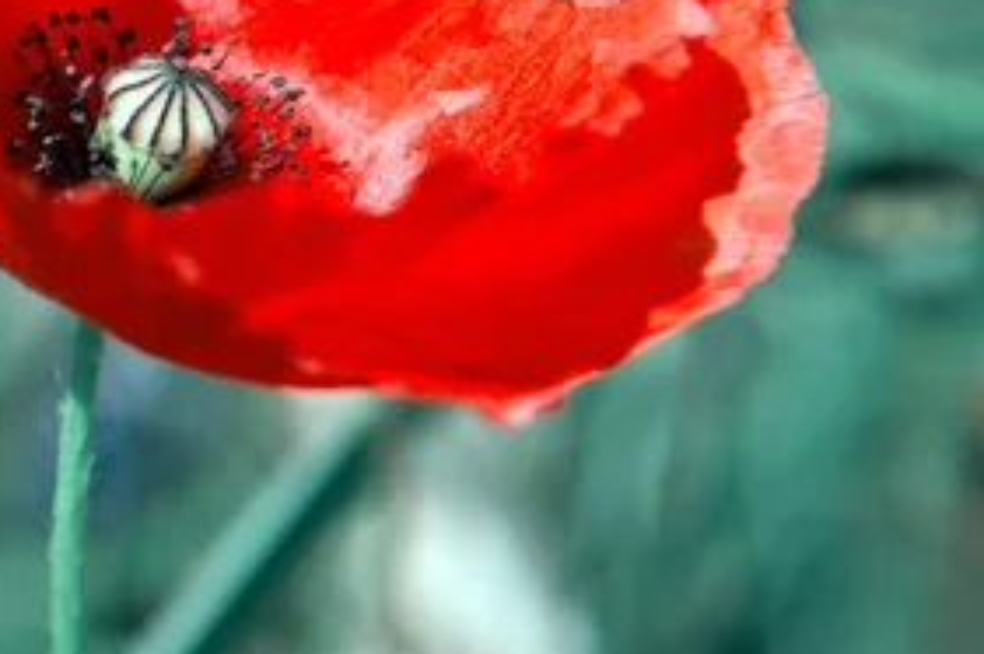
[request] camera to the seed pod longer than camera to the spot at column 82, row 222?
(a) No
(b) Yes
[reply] (b) Yes
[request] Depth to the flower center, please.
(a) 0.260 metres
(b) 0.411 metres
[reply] (a) 0.260 metres
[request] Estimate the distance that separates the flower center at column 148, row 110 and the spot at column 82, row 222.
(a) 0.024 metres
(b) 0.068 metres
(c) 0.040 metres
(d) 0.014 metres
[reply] (c) 0.040 metres
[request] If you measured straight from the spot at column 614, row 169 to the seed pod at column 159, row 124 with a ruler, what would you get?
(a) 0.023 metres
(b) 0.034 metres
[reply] (b) 0.034 metres
